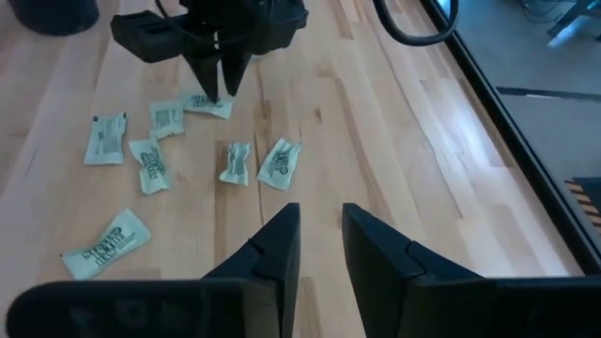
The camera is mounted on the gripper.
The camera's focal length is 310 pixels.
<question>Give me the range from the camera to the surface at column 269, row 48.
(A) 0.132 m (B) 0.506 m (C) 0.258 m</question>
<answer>(C) 0.258 m</answer>
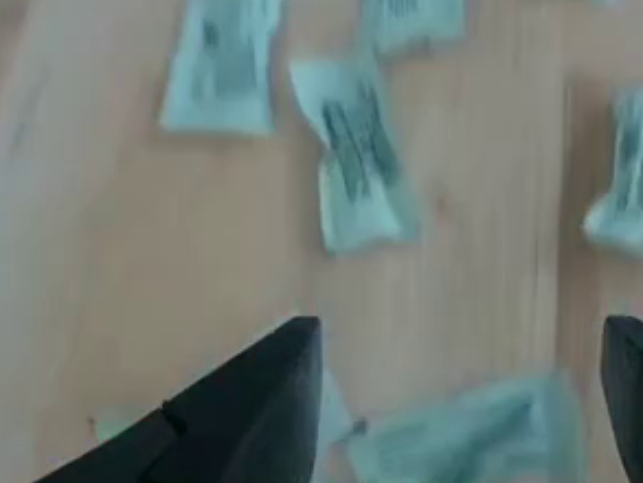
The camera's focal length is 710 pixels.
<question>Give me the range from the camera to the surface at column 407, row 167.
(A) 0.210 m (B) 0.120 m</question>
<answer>(A) 0.210 m</answer>
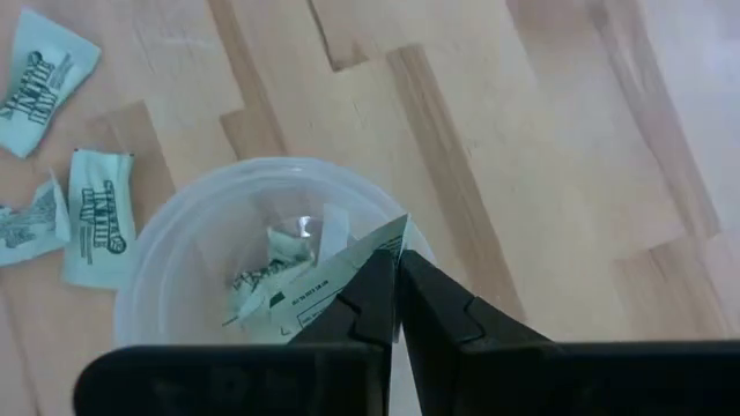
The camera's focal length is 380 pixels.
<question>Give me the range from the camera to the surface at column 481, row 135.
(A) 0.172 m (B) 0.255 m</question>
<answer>(A) 0.172 m</answer>
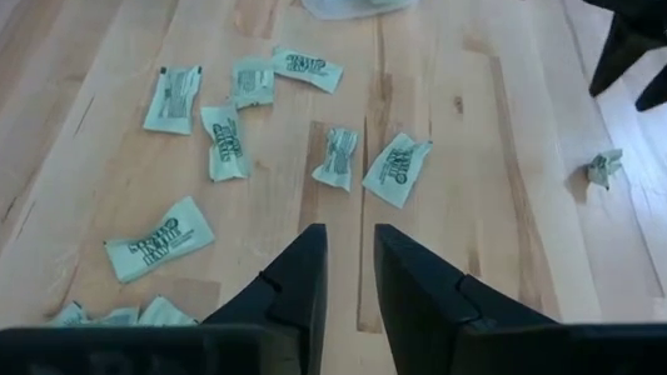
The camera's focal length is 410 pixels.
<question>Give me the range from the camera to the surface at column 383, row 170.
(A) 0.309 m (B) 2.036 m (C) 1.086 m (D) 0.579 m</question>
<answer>(A) 0.309 m</answer>
